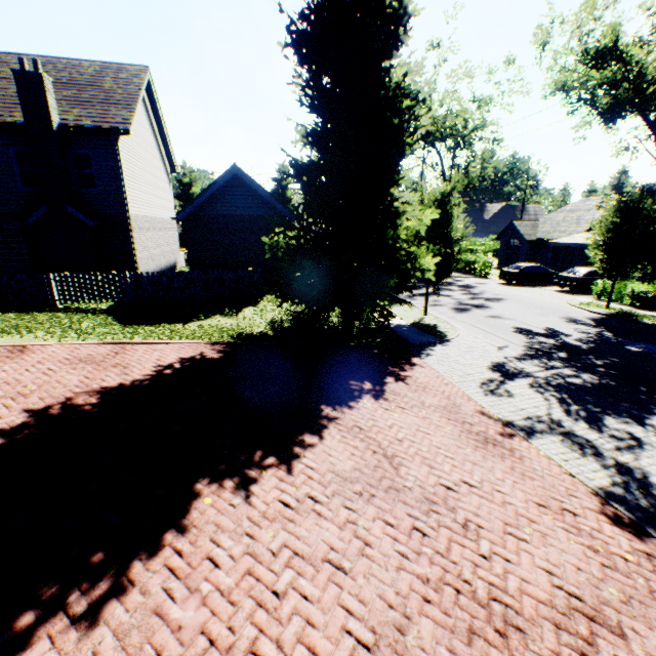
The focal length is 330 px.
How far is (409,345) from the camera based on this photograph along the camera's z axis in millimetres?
12523

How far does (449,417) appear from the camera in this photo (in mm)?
7637

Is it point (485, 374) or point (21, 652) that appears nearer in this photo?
point (21, 652)

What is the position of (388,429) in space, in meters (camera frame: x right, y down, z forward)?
(1.27, 2.13, 6.84)

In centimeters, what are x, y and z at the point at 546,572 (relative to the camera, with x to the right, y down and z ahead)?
(273, 305, 409)

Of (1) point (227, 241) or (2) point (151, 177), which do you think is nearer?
(1) point (227, 241)

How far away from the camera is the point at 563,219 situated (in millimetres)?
35969

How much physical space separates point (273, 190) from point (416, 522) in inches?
1669

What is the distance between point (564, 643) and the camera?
3.35 m

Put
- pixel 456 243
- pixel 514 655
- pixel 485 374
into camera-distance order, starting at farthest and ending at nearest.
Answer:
pixel 456 243, pixel 485 374, pixel 514 655

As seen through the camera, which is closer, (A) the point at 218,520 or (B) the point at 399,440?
(A) the point at 218,520

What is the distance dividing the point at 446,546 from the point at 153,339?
9811mm

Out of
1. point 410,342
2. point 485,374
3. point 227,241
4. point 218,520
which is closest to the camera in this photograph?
point 218,520

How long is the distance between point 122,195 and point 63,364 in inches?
399

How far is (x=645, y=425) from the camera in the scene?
7484 mm

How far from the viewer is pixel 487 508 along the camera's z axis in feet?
16.4

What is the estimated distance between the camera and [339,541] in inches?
164

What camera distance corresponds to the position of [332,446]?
607 cm

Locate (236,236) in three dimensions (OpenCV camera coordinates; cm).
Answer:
(-463, -463, 1656)

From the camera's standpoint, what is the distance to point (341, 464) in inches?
221

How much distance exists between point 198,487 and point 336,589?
2360 millimetres

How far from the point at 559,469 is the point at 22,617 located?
785 cm

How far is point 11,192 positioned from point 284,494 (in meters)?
17.9
